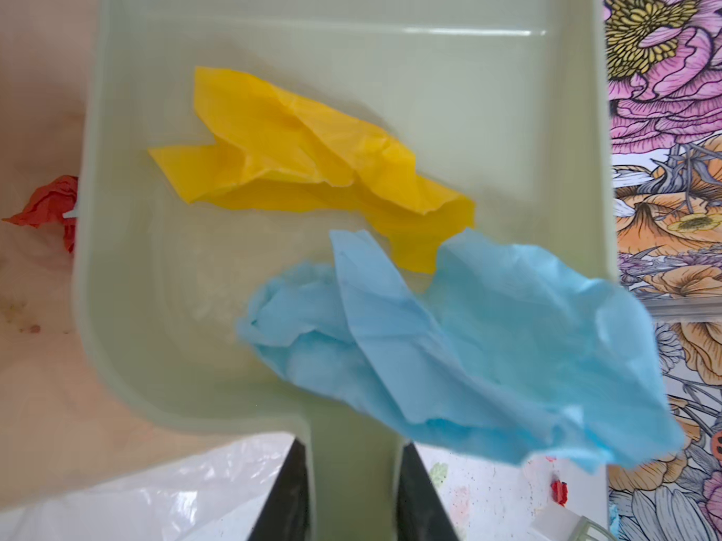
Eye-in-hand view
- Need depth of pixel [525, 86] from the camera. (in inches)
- around 4.4 in
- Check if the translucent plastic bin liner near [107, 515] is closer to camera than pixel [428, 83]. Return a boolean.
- false
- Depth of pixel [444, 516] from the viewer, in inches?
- around 2.8 in
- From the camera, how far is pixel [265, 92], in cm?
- around 9.5 cm
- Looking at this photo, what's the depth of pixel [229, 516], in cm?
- around 34.7 cm
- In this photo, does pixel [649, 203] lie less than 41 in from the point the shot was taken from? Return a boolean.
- true
